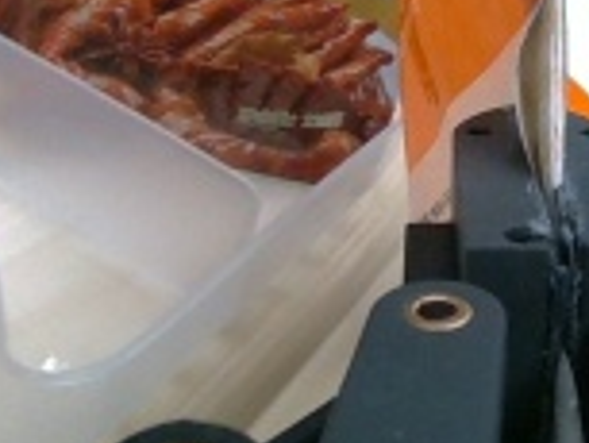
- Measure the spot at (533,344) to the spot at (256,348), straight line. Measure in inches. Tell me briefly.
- The straight-line distance between the spot at (533,344) and the spot at (256,348) is 8.8 inches.
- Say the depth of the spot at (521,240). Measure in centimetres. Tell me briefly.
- Seen from the camera, the spot at (521,240) lies at a depth of 8.2 centimetres.
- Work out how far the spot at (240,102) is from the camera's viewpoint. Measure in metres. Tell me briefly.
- From where the picture was taken, the spot at (240,102) is about 0.328 metres away.
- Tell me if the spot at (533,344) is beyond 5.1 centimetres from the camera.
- Yes
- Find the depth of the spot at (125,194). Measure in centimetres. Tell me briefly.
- From where the picture was taken, the spot at (125,194) is about 30.1 centimetres away.
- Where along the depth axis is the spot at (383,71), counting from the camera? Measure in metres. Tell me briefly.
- From the viewpoint of this photo, the spot at (383,71) is 0.331 metres away.
